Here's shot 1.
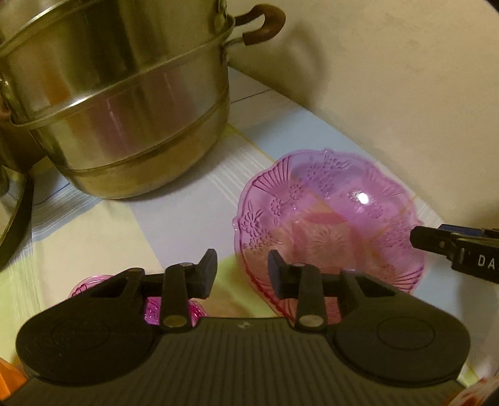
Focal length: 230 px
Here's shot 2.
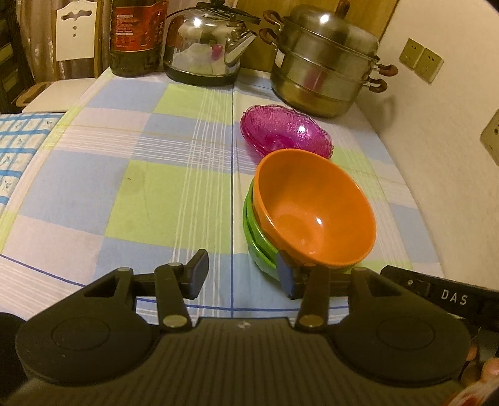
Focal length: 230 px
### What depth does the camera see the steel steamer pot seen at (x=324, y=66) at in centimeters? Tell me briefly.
Depth: 46.4 centimeters.

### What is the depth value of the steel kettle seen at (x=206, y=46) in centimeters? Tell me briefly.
48.5 centimeters or so.

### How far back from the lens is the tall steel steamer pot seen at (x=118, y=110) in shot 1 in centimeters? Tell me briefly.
It's about 16.0 centimeters away.

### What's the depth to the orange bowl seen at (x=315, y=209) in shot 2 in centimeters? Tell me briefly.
29.0 centimeters or so.

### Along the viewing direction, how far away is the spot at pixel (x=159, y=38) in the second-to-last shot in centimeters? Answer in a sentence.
The camera is 13.6 centimeters from the spot at pixel (x=159, y=38) in the second-to-last shot.

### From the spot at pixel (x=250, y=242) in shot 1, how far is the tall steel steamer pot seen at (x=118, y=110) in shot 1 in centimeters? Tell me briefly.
Estimated: 15.7 centimeters.

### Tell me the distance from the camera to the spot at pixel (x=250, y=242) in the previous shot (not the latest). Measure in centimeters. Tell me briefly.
19.2 centimeters, roughly.

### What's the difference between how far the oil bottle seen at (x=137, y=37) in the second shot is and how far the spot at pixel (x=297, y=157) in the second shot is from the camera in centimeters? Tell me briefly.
About 17.0 centimeters further away.

